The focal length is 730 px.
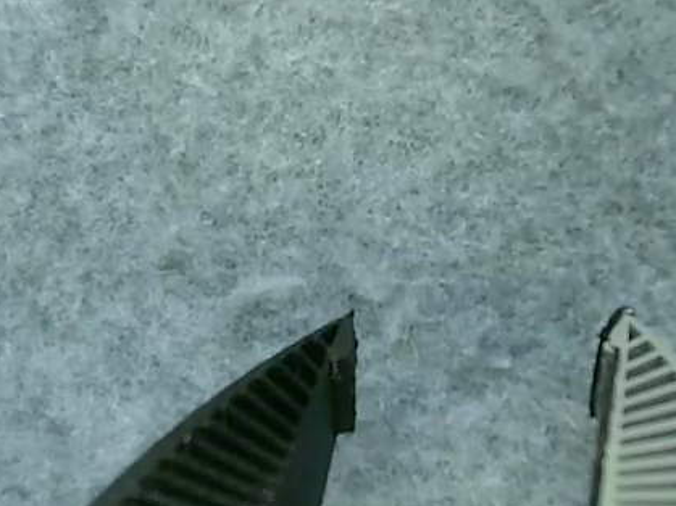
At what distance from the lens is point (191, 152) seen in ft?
0.487

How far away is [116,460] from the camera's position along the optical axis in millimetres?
145

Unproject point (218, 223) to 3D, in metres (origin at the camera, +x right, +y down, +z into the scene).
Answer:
(-0.024, -0.006, 0.146)

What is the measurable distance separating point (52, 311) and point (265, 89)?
62 millimetres

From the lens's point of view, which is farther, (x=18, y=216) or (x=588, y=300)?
(x=18, y=216)

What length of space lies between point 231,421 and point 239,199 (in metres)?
0.054

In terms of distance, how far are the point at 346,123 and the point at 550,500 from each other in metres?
0.079

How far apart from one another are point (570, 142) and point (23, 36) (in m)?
0.116

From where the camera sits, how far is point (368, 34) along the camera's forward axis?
0.470ft

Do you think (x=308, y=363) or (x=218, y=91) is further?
(x=218, y=91)

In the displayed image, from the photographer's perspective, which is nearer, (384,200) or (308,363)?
(308,363)

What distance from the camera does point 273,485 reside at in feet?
0.308

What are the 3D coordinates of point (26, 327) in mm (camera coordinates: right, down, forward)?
(-63, 15, 152)

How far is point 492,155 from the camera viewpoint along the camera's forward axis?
137 millimetres

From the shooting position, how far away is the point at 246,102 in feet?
0.482

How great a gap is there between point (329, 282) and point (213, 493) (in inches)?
2.18

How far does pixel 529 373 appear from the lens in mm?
131

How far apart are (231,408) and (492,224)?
0.060 m

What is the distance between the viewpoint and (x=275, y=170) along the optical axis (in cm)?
14.4

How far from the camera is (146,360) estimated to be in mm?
146

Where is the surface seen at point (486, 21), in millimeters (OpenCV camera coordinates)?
(29, -45, 139)
